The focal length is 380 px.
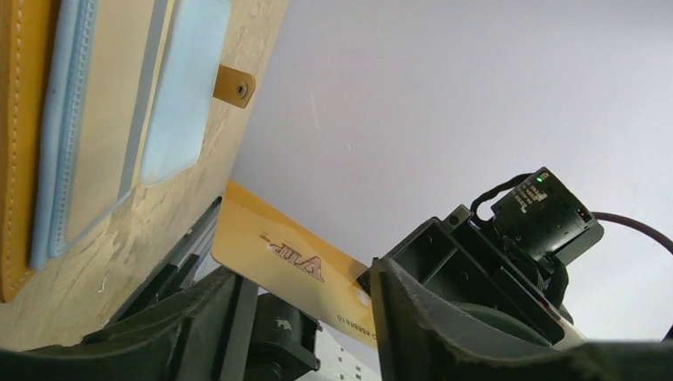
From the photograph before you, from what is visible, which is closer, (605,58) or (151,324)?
(151,324)

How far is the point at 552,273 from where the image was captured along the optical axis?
301 millimetres

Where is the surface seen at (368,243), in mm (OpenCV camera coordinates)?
(57, 97, 688)

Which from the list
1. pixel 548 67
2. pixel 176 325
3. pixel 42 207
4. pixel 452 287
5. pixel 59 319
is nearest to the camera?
pixel 176 325

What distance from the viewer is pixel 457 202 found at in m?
0.683

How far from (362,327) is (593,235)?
241mm

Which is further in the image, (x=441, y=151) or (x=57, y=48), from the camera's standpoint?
(x=441, y=151)

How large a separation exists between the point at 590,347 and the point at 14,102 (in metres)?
0.111

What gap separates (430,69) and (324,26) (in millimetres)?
187

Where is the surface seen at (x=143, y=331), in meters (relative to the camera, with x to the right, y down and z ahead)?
(-0.038, 0.027, 0.073)

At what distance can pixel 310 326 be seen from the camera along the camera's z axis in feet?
1.311

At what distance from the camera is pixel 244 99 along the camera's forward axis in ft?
0.776

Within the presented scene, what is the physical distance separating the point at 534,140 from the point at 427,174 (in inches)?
7.85

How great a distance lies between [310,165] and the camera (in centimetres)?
64.9

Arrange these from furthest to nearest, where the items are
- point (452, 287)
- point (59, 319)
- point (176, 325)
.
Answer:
point (452, 287) → point (59, 319) → point (176, 325)

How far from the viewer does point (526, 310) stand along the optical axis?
0.719ft

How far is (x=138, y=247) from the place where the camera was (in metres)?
0.241

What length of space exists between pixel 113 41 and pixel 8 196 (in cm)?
5.0

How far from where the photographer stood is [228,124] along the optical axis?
41.3cm

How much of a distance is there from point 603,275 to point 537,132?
0.941 feet

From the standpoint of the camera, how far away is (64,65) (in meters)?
0.091

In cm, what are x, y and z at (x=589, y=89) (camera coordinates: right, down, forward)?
(43.8, -17.5, 66.0)

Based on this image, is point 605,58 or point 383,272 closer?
point 383,272
